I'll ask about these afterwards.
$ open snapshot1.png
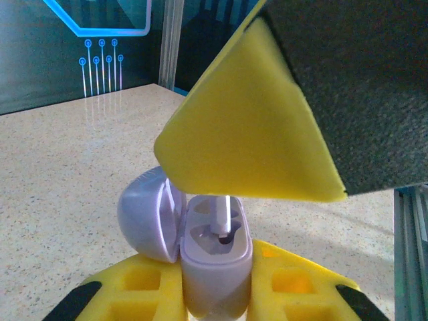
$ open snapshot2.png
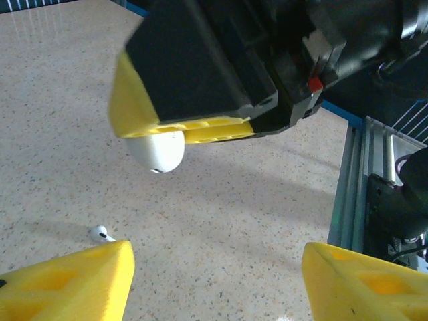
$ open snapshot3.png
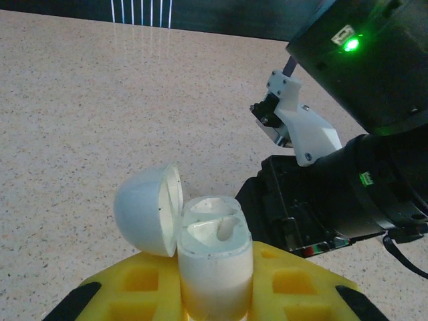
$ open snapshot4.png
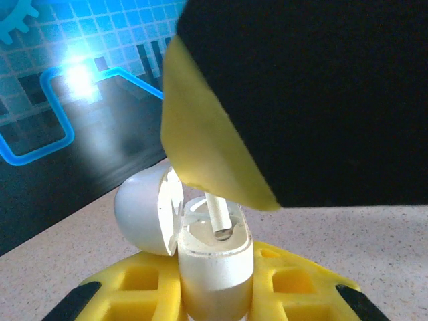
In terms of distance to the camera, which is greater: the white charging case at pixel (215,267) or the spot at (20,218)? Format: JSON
{"answer": "spot at (20,218)"}
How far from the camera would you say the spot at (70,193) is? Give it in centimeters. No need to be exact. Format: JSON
{"answer_cm": 57}
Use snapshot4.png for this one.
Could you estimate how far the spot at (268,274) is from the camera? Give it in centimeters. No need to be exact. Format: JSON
{"answer_cm": 7}
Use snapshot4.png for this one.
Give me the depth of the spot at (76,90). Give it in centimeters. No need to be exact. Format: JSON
{"answer_cm": 55}
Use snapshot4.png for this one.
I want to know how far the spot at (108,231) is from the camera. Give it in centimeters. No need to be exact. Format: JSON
{"answer_cm": 49}
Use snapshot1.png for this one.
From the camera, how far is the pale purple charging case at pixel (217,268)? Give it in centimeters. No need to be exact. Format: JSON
{"answer_cm": 6}
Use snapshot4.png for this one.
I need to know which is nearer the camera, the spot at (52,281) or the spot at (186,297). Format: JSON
{"answer": "spot at (186,297)"}
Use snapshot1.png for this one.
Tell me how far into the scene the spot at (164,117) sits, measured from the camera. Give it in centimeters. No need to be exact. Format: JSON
{"answer_cm": 63}
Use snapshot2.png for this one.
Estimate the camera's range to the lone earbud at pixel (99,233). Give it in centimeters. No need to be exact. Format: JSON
{"answer_cm": 26}
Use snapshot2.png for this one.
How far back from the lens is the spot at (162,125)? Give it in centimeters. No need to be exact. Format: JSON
{"answer_cm": 11}
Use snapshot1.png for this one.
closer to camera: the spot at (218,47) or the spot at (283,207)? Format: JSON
{"answer": "spot at (283,207)"}
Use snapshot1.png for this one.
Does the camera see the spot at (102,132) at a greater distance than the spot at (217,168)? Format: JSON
{"answer": true}
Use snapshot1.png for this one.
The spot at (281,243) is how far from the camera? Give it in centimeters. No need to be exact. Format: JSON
{"answer_cm": 36}
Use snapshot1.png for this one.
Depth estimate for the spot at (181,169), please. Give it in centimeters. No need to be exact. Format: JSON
{"answer_cm": 6}
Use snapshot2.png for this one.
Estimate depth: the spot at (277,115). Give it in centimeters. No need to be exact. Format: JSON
{"answer_cm": 16}
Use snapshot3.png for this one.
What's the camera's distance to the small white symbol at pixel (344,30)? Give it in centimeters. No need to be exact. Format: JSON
{"answer_cm": 9}
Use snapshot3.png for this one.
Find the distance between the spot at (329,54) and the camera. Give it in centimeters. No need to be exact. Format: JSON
{"answer_cm": 10}
